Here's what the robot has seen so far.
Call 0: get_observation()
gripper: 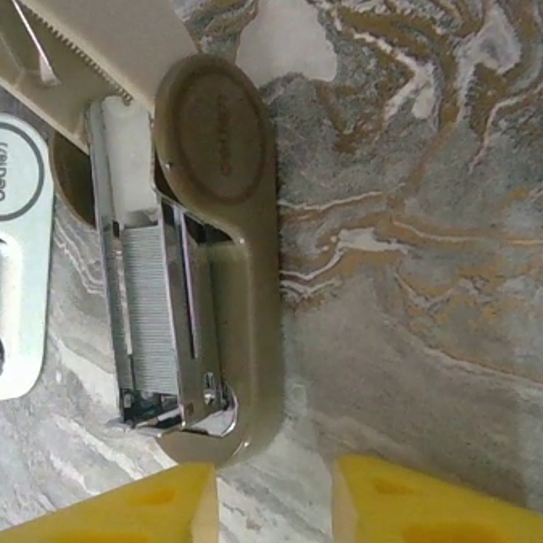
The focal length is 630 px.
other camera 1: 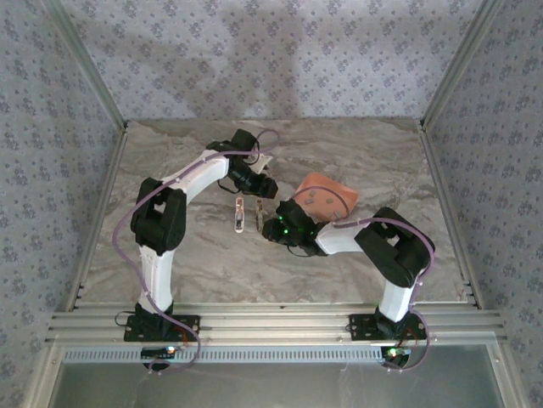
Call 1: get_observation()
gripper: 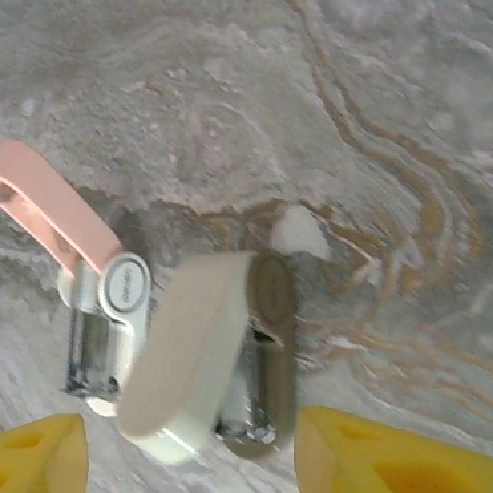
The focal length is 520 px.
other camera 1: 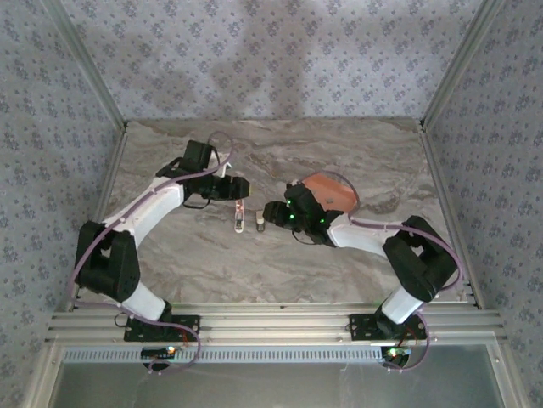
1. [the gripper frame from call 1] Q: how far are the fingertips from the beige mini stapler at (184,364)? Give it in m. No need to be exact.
0.04
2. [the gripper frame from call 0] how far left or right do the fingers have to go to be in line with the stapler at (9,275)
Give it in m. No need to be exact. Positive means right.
-0.06
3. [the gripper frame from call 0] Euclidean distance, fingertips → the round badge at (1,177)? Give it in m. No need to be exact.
0.09
